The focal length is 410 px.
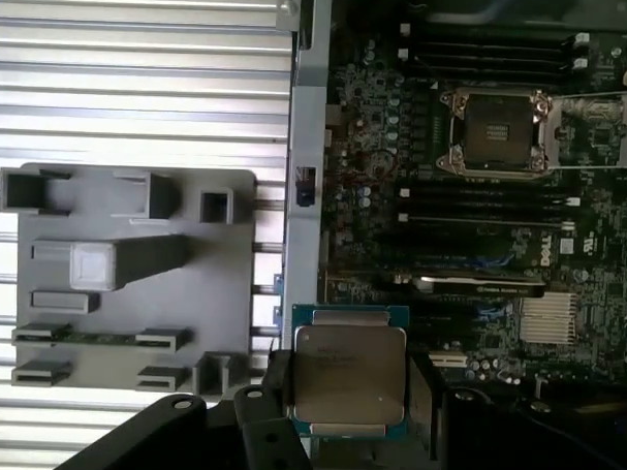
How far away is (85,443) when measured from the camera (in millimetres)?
391

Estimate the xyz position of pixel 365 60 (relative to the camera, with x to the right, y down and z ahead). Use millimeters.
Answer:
(44, -149, 349)

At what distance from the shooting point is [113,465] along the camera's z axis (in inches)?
3.09

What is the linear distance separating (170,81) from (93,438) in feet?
1.145

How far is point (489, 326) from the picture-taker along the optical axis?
0.357m

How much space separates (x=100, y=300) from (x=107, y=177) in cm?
11.4

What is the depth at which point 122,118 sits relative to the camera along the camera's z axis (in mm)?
380

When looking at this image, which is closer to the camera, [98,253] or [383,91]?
[98,253]

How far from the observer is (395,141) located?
0.352 metres

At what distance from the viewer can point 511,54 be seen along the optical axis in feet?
1.143

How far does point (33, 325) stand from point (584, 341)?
0.494 metres

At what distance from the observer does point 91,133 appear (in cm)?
38.1

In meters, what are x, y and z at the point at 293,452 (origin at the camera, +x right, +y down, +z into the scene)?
(-0.004, 0.046, 0.085)

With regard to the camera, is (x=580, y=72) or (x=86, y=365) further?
(x=86, y=365)

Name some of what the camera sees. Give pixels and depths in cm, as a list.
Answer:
- cpu [347, 372]: 15.5 cm

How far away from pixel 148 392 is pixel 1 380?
142 millimetres

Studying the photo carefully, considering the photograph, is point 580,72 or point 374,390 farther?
point 580,72

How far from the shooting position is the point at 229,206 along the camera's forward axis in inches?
13.23
